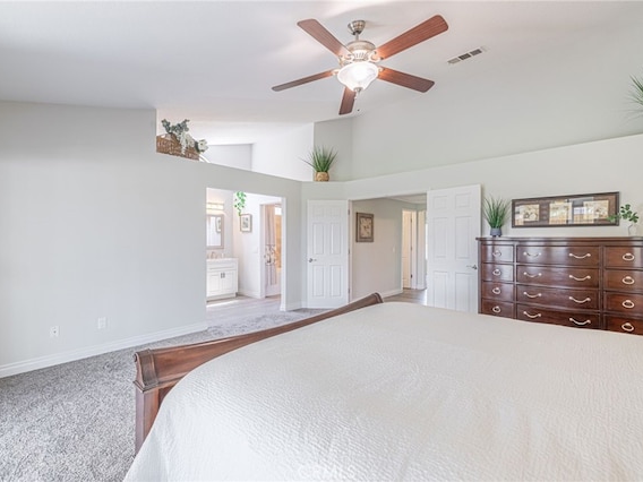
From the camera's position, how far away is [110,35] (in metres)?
2.20

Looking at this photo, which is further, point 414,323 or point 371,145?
point 371,145

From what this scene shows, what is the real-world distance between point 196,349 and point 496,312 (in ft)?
10.3

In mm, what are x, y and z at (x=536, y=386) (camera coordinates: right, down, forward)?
(672, 456, 1008)

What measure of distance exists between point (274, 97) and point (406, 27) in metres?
1.71

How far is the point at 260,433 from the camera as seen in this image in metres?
0.81

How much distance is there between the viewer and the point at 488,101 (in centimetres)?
423

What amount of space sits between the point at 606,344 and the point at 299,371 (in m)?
1.38

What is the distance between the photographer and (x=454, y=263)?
13.9 ft

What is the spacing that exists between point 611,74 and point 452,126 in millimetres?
1689

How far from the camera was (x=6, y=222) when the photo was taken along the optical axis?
2.92 m

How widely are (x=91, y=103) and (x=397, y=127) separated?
4.07 m

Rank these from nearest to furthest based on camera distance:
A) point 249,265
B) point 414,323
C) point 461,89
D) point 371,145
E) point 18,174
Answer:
point 414,323 < point 18,174 < point 461,89 < point 371,145 < point 249,265

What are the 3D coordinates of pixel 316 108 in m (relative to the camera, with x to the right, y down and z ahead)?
(-0.07, -1.88, 4.54)

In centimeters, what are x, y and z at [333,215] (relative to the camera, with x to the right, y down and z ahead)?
(20, -44, 554)

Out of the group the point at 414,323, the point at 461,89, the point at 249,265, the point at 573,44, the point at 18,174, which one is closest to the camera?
the point at 414,323

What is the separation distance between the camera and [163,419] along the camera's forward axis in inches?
41.8

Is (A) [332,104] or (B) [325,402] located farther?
(A) [332,104]

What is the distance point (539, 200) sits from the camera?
364 cm

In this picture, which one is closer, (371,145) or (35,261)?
(35,261)

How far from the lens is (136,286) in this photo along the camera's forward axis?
12.2 feet

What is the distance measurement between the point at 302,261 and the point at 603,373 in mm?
4772

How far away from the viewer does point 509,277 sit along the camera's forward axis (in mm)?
3277
